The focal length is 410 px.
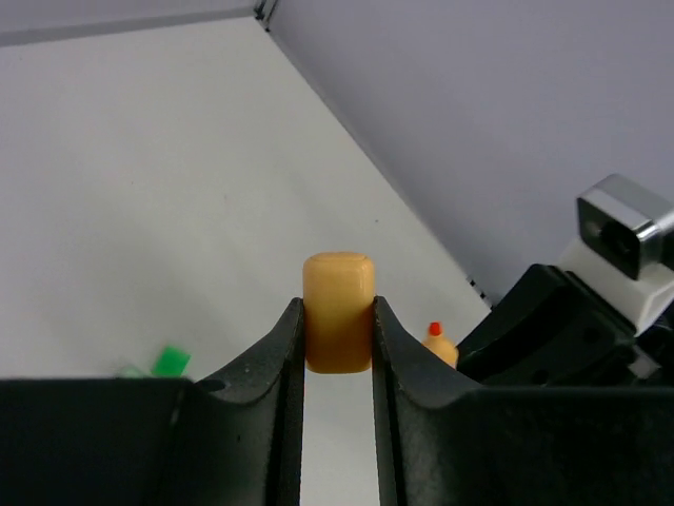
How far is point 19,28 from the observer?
50.5 cm

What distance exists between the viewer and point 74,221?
0.435 metres

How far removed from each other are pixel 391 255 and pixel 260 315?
0.250 m

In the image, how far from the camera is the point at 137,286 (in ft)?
1.449

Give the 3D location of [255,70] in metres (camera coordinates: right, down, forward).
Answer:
(-0.146, -0.308, 0.685)

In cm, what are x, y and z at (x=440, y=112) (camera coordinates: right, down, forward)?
(16.3, -23.8, 68.7)

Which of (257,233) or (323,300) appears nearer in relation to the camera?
(323,300)

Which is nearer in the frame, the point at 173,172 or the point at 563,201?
the point at 173,172

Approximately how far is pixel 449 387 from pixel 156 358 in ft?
1.359

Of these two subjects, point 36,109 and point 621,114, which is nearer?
point 36,109

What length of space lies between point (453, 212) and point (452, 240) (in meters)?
0.053

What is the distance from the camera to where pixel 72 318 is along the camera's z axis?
15.64 inches

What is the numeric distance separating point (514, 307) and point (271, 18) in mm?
769

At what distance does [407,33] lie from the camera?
65.7cm

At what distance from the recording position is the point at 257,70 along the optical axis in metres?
0.688

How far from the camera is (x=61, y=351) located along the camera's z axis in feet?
1.252

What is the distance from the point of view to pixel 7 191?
415mm

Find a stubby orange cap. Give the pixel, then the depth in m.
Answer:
(338, 294), 0.131 m
